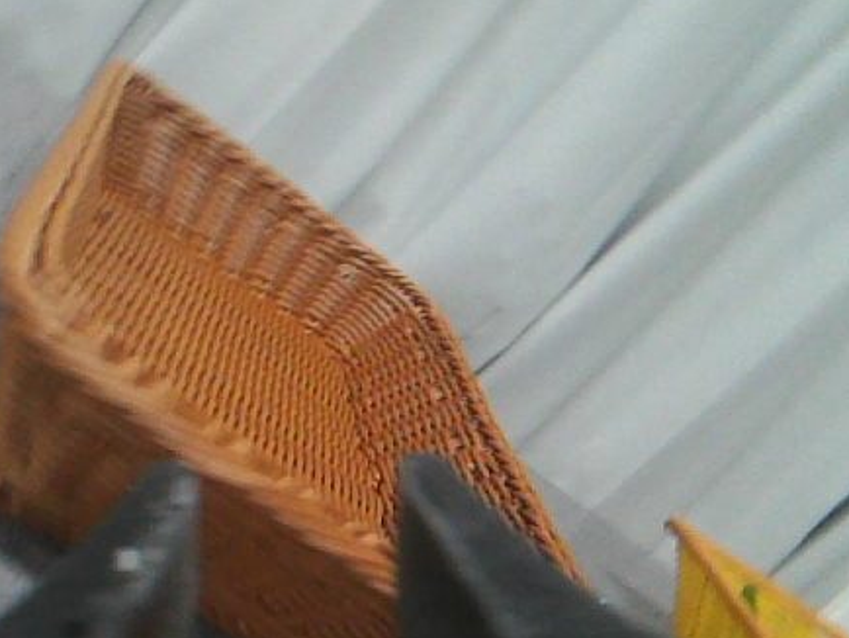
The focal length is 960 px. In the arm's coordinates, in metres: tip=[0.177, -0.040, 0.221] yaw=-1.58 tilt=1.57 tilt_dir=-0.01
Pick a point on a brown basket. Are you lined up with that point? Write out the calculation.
Brown basket: pixel (196, 316)
Where the gripper would land if lowered straight down: below the image
Gap right in the image ≈ 0.033 m
Gap up in the image ≈ 0.335 m
Image right, in the arm's axes = (cos(yaw), sin(yaw)) = (cos(-1.58), sin(-1.58)) = (-0.009, -1.000)
Image up, in the arm's axes = (-sin(yaw), cos(yaw)) = (1.000, -0.009)
Move = gap right * image right + gap up * image up = 0.033 * (-0.009, -1.000) + 0.335 * (1.000, -0.009) = (0.335, -0.036) m
Target = tip + move = (0.177, -0.040) + (0.335, -0.036) = (0.512, -0.076) m
Distance to move = sqrt(0.335^2 + (-0.036)^2) = 0.337 m
Lined up (within 0.02 m)? 0.337 >= 0.02, so no
